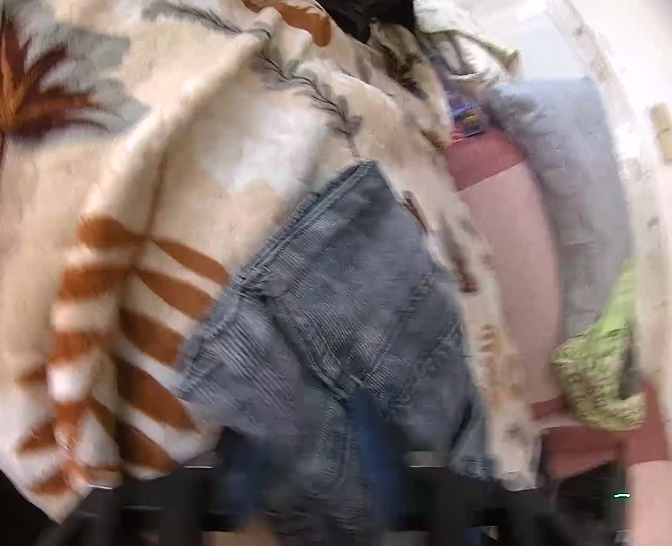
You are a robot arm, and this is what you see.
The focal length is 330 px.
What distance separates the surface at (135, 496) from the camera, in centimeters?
5.6 cm.
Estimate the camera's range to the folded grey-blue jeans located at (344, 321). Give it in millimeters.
136 mm.
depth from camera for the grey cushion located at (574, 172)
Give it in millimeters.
530 mm.
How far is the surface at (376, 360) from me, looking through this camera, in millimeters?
142 mm.
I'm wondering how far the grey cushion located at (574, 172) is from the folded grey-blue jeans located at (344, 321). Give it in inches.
26.7 in.
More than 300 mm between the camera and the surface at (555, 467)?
Yes.
